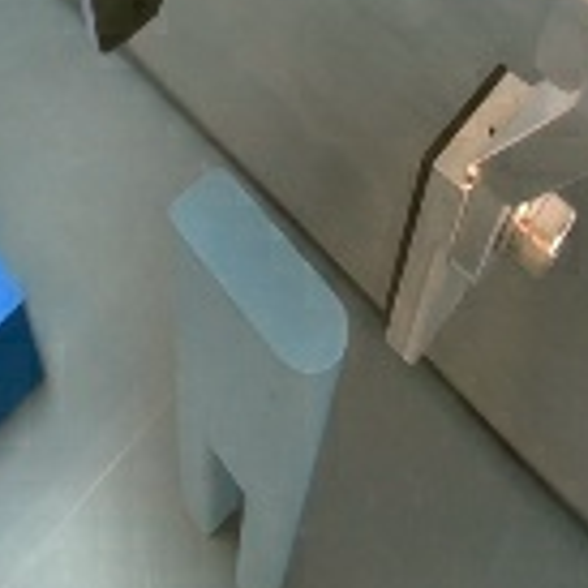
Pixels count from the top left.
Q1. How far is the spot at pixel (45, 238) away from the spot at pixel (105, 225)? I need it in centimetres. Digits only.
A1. 3.2

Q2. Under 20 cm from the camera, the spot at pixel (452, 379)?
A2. no

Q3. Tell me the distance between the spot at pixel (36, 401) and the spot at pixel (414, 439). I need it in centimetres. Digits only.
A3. 17.7

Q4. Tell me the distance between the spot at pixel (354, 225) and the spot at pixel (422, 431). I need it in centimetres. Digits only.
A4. 8.3

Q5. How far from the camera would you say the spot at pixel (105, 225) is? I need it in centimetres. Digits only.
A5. 35.1

